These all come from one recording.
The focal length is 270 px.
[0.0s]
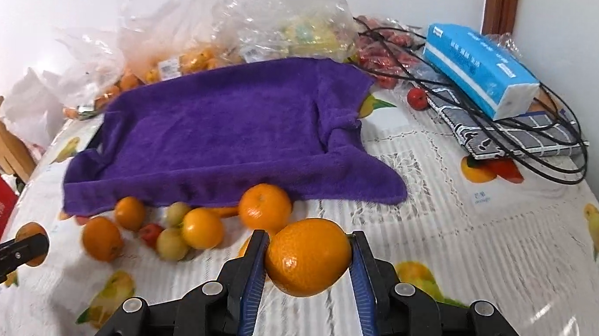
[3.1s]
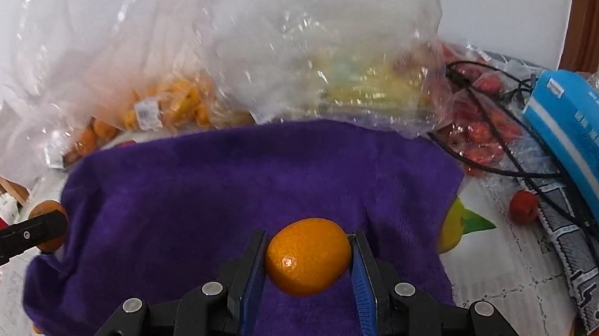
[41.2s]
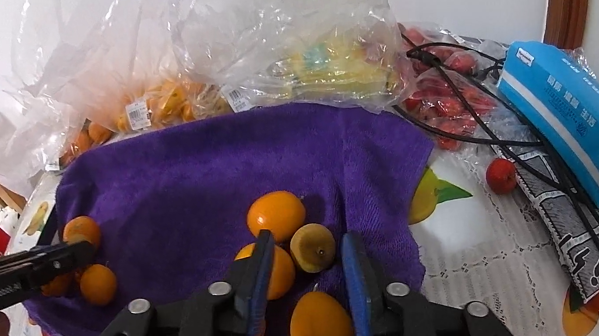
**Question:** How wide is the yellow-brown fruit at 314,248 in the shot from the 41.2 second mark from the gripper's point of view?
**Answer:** The width of the yellow-brown fruit at 314,248 in the shot from the 41.2 second mark is 0.025 metres.

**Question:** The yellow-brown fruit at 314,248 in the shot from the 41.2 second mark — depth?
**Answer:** Relative to the camera, the yellow-brown fruit at 314,248 in the shot from the 41.2 second mark sits at a depth of 0.143 metres.

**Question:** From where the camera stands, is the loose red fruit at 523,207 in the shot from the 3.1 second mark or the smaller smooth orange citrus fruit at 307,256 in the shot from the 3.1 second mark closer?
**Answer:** Of the smaller smooth orange citrus fruit at 307,256 in the shot from the 3.1 second mark and the loose red fruit at 523,207 in the shot from the 3.1 second mark, the one nearer the lens is the smaller smooth orange citrus fruit.

